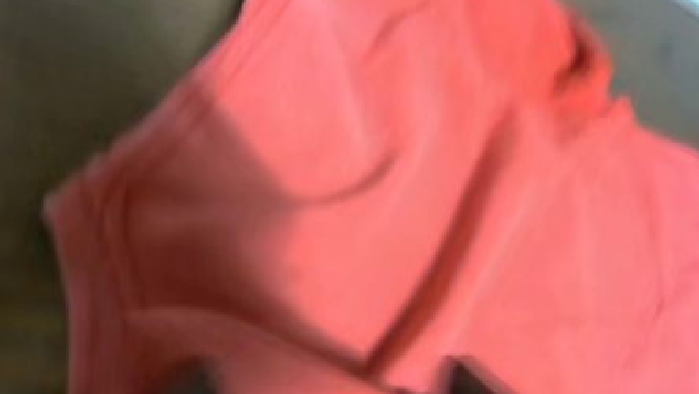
Q1. How far is the surface at [444, 101] from where the picture was taken?
A1. Around 26.4 cm.

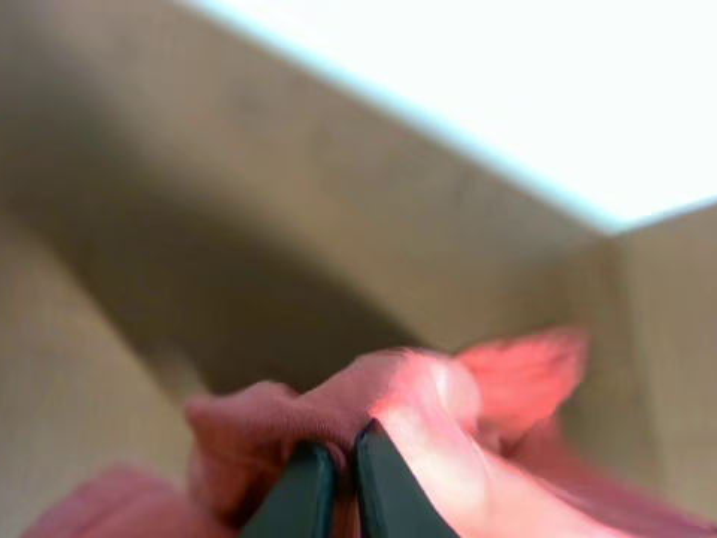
Q2. How far is the surface at [309, 339] from where the picture was taken?
A2. Around 46.7 cm.

